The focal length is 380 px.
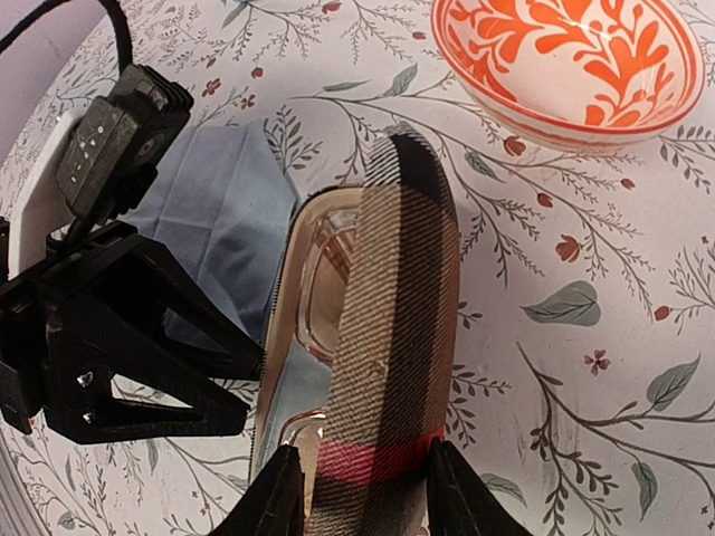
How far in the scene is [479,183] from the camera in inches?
6.55

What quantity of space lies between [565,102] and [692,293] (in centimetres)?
10.5

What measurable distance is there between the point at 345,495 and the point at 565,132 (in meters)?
0.120

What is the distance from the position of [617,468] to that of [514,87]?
0.175m

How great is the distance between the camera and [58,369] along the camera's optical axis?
102mm

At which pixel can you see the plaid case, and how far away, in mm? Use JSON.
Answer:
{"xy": [384, 325], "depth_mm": 77}

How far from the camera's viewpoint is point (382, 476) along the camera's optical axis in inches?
2.92

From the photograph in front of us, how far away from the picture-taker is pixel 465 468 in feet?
0.249

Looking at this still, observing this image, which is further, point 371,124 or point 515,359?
point 371,124

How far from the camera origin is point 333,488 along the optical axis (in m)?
0.074

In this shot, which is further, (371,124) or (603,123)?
(371,124)

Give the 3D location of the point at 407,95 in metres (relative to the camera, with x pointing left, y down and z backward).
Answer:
(-0.026, -0.092, -0.191)

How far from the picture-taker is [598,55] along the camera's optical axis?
0.473ft

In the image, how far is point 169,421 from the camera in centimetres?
12.9

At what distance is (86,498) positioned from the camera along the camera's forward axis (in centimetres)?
18.5

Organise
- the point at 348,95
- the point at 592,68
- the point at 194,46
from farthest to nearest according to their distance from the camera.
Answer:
1. the point at 194,46
2. the point at 348,95
3. the point at 592,68

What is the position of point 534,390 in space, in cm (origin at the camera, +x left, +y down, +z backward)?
(-7.0, 5.0, -13.7)

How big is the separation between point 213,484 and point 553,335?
0.578 ft
